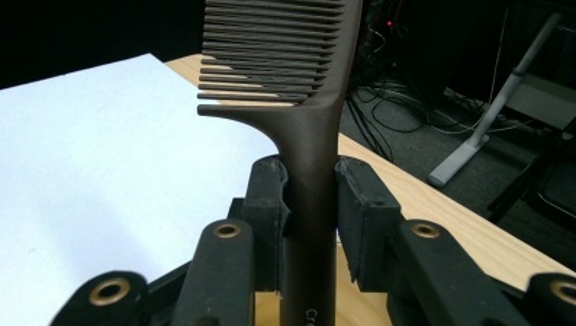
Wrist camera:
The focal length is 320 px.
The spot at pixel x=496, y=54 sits 1381 millimetres from the camera.
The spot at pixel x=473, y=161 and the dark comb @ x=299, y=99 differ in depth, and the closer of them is the dark comb @ x=299, y=99.
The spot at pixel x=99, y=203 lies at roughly 262 millimetres from the camera.
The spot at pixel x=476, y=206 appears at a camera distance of 1205 millimetres.
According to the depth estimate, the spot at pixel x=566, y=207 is 674 millimetres from the camera.
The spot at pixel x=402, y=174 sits 357 millimetres from the camera.
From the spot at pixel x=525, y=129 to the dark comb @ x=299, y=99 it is 1851 millimetres.
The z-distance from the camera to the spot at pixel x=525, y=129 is 1532 millimetres.
